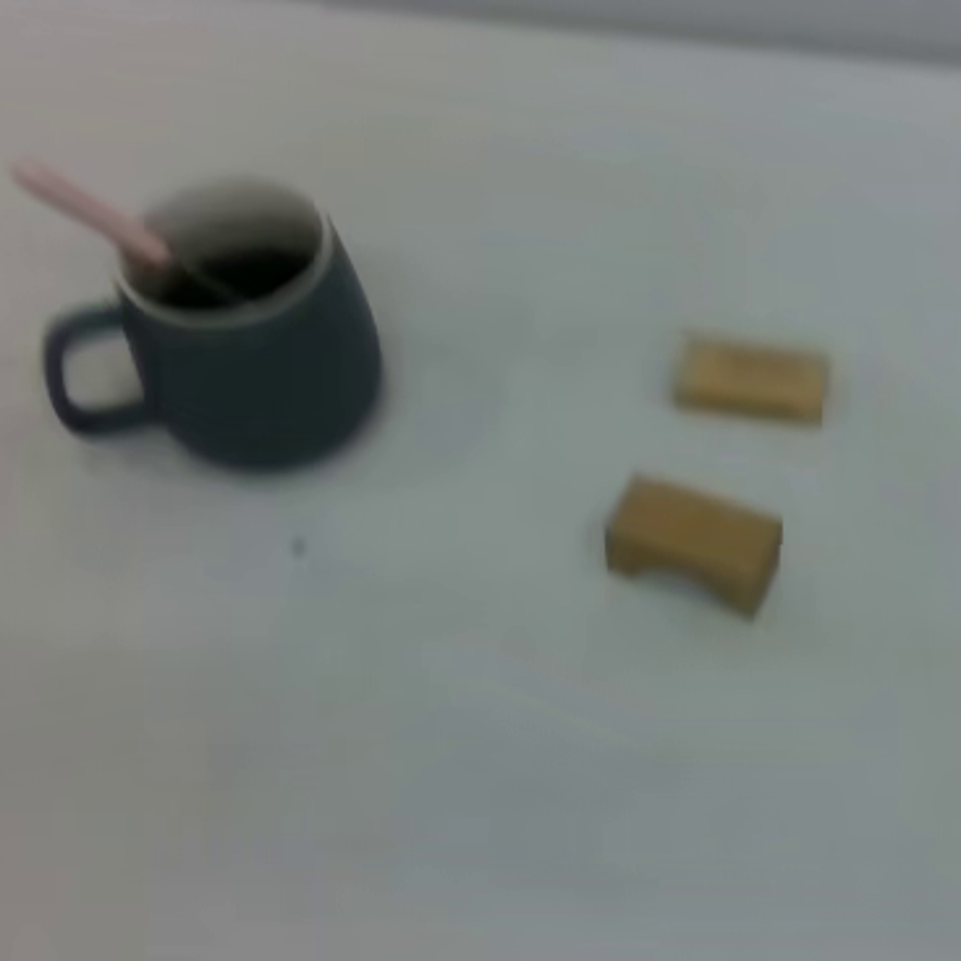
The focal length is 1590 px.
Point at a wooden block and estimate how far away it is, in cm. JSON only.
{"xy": [705, 538], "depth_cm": 58.9}
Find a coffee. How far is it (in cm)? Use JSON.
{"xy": [252, 273], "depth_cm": 62.1}
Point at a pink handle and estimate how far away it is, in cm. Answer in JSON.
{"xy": [142, 250], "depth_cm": 59.6}
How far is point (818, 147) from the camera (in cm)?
74.6
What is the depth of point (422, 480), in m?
0.638
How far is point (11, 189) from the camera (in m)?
0.730
